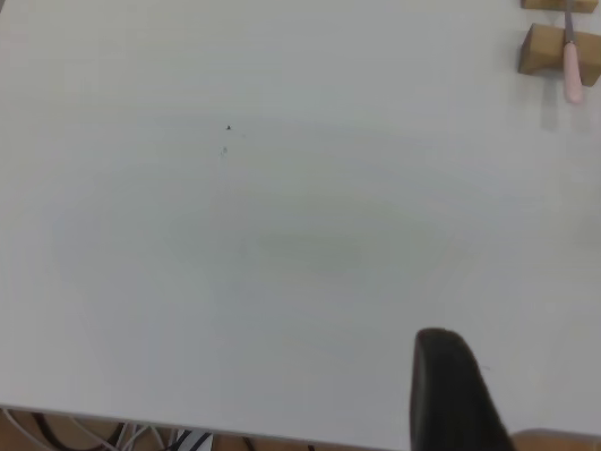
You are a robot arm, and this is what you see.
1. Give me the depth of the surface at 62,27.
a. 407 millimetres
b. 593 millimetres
b. 593 millimetres
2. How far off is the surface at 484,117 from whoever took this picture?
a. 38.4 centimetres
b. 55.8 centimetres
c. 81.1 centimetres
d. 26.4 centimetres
b. 55.8 centimetres
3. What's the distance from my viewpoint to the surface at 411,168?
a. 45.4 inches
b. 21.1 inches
b. 21.1 inches
